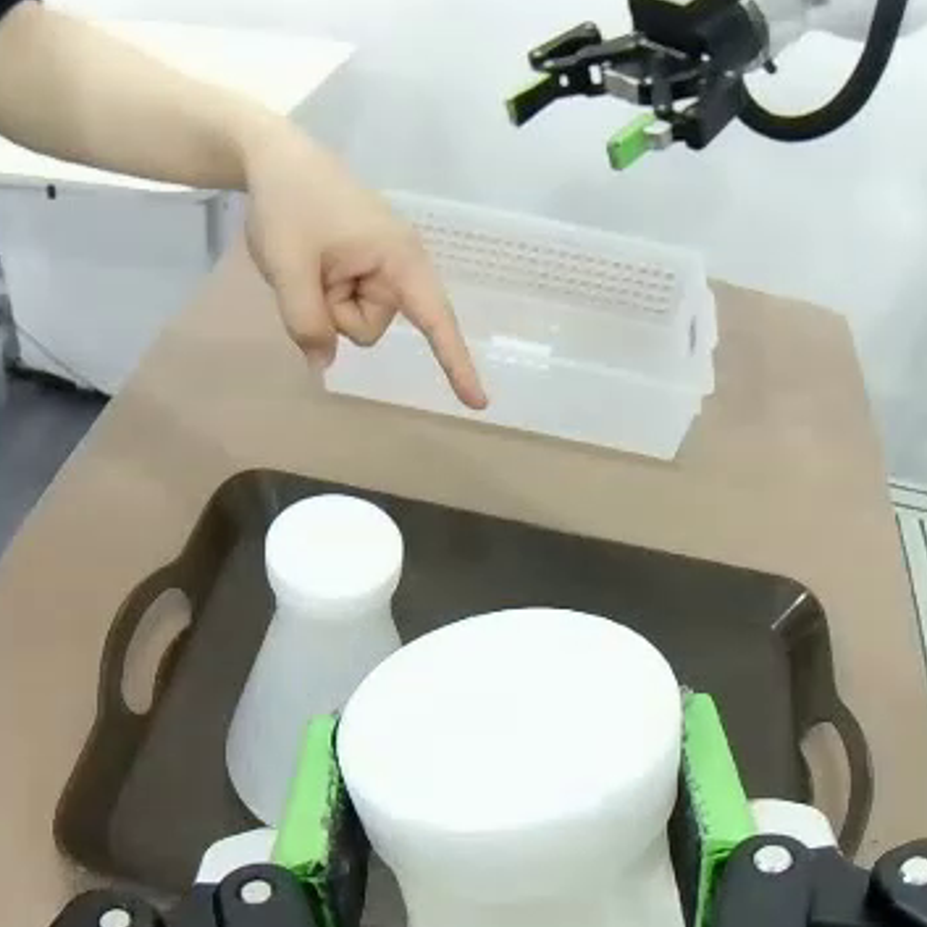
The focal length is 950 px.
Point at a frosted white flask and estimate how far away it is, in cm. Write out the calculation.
Pixel: (508, 747)
Edge pixels: (376, 853), (661, 829)
Size in the image = √((661 - 376)² + (853 - 829)²) = 286 px
Real size ≈ 3.9 cm
Distance from the camera = focal length · real size / size in the image = 950 · 3.9 / 286 = 13.0 cm
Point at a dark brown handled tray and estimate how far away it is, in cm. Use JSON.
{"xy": [741, 634], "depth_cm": 57.8}
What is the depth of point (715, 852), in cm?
10.8
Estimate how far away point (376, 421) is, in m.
0.678
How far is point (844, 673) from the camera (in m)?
0.569
